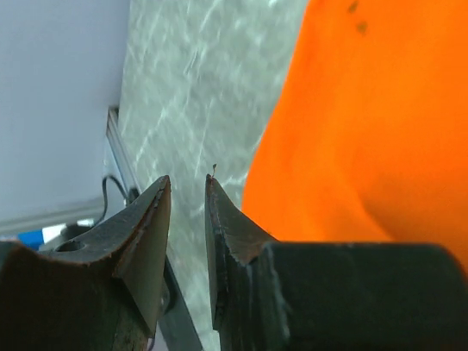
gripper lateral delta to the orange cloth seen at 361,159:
7.7 centimeters right
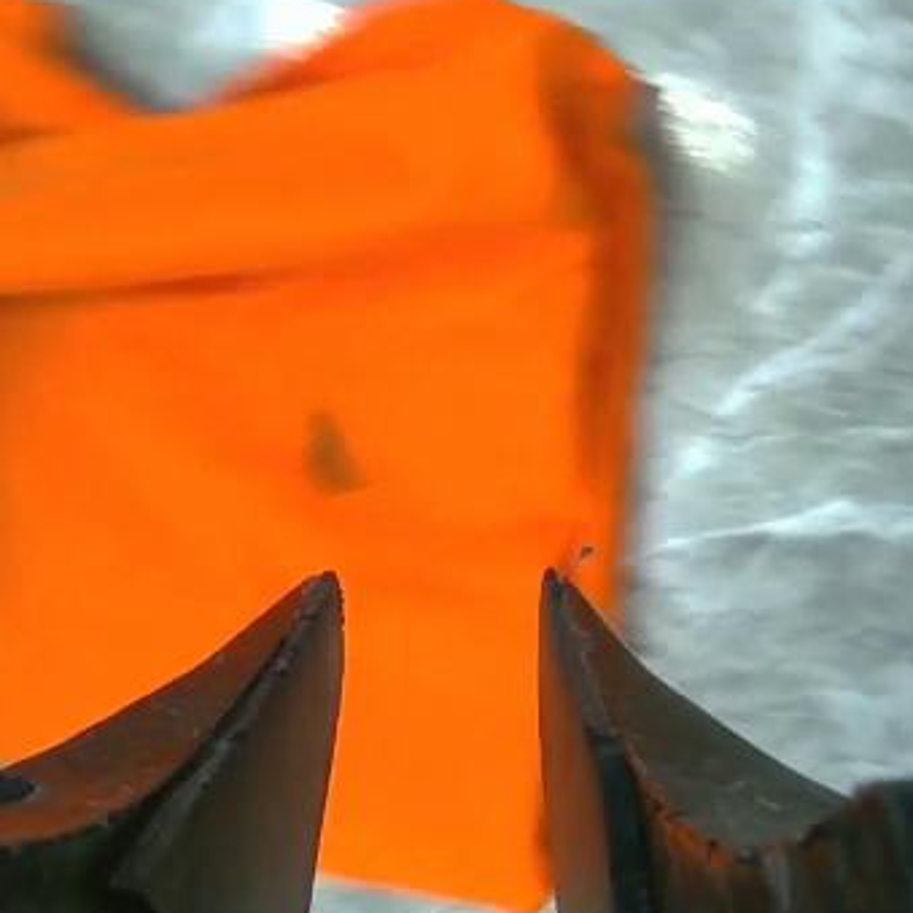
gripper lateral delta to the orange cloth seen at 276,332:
3.9 centimeters left
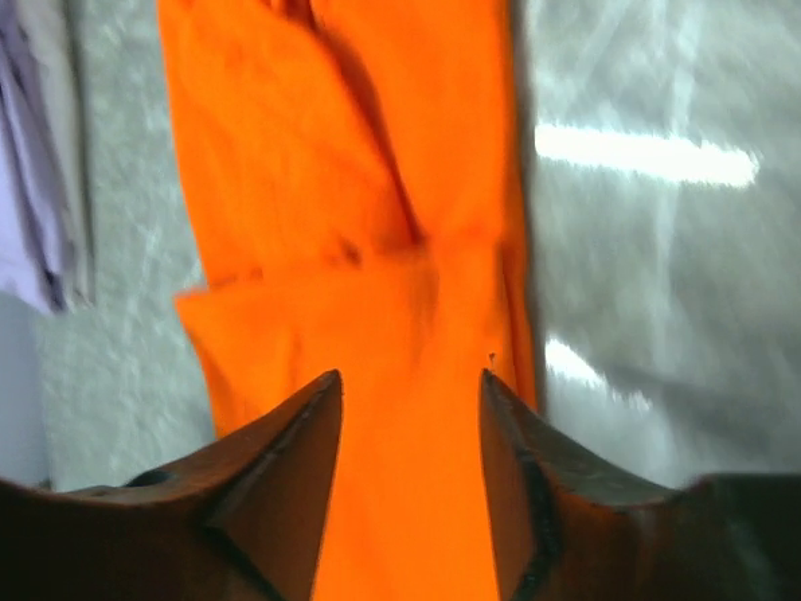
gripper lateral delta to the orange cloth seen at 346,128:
2.5 centimeters left
